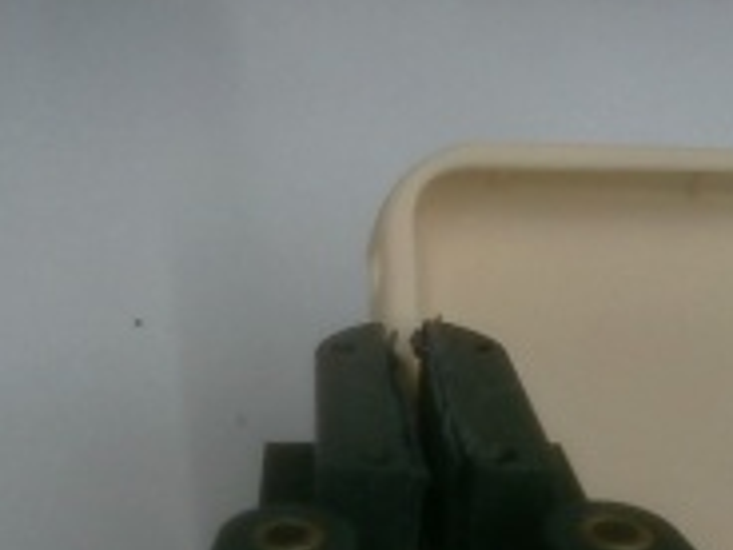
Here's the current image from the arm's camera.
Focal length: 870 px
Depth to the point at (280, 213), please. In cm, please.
18.4 cm
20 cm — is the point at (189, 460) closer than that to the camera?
Yes
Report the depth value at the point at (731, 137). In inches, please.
9.2 in
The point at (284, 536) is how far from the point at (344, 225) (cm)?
12.5 cm
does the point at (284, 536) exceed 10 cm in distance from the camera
No
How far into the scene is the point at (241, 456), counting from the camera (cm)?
15.8 cm
